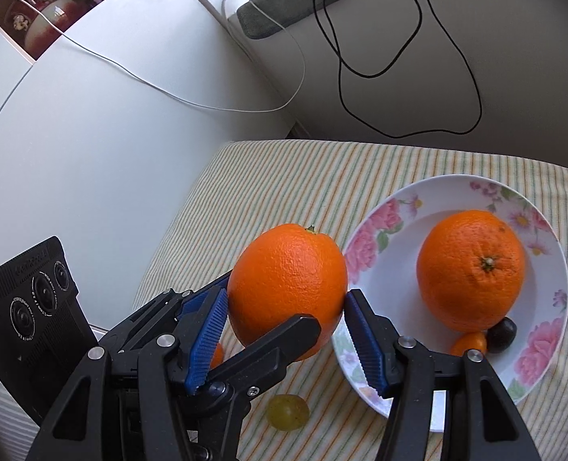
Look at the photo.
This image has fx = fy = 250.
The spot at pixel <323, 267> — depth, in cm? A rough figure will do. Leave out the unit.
12
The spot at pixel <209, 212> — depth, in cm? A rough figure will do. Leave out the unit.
35
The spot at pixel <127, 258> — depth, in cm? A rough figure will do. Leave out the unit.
36
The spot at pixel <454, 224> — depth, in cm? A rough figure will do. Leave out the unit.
12
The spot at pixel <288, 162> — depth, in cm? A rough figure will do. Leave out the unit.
31
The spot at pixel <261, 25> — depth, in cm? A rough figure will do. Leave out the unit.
33
